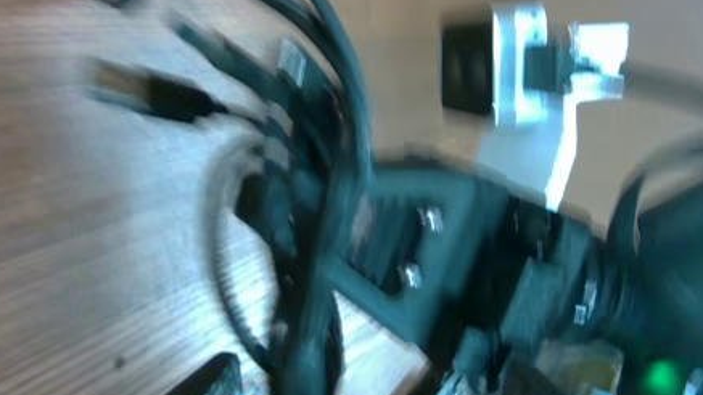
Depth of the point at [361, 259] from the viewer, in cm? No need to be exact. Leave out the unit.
17
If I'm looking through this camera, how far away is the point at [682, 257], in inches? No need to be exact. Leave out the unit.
7
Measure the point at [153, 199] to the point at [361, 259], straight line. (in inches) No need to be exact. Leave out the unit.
5
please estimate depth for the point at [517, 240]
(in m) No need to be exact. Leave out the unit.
0.18
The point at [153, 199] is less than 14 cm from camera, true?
no
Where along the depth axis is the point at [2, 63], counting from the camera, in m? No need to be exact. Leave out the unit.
0.21
